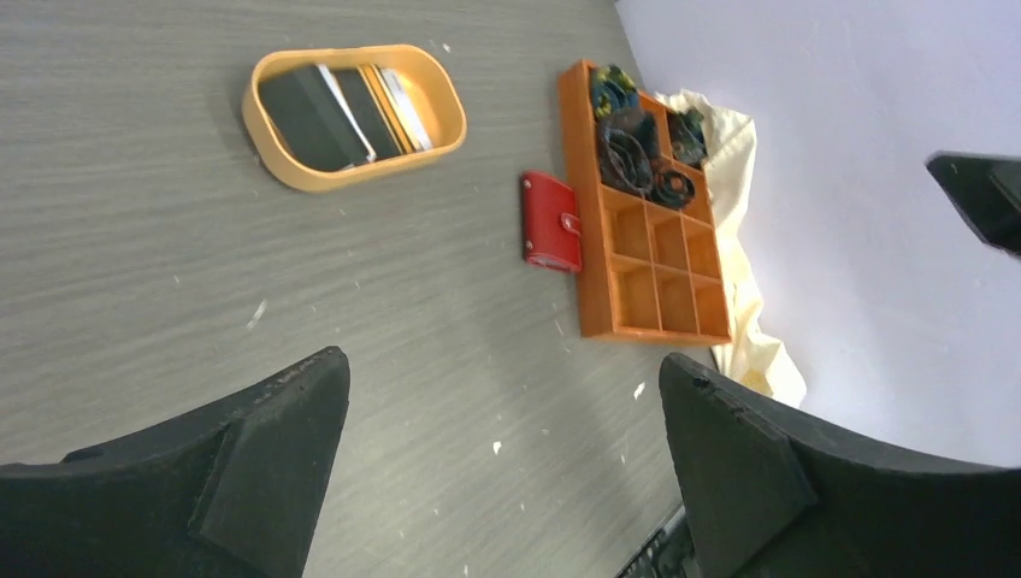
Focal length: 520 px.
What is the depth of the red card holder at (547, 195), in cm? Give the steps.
True size: about 10.8 cm
Edges: (549, 176), (553, 269)
Apparent size = sqrt((553 - 549)^2 + (269 - 176)^2) = 93 px
Distance = focal length * true size / apparent size = 520 * 10.8 / 93 = 60.4 cm
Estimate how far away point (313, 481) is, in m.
0.12
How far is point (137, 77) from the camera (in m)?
0.36
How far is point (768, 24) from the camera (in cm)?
71.5
